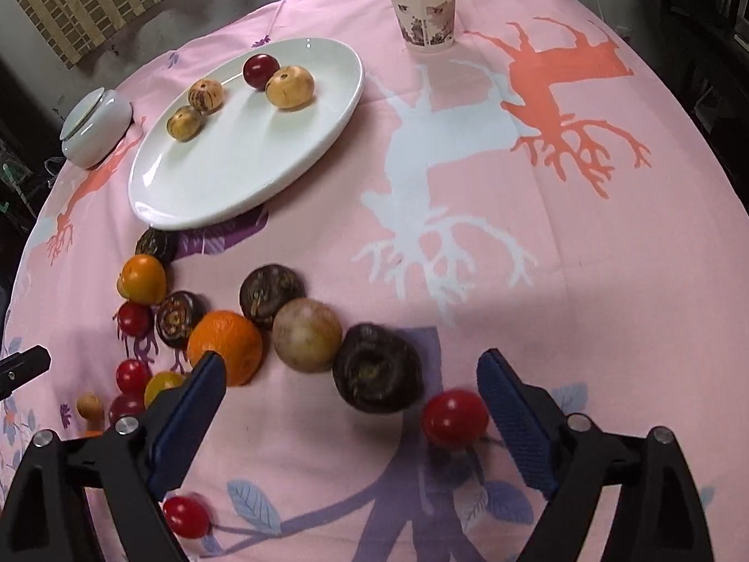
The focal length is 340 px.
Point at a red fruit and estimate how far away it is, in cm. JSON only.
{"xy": [455, 419], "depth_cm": 13.9}
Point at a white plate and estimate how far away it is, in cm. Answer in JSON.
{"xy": [204, 189], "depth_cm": 28.5}
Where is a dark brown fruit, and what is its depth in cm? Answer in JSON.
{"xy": [378, 368], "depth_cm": 16.3}
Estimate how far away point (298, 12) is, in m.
0.41
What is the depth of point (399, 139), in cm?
24.9
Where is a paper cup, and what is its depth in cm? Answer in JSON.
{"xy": [422, 7], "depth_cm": 24.0}
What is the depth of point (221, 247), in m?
0.25
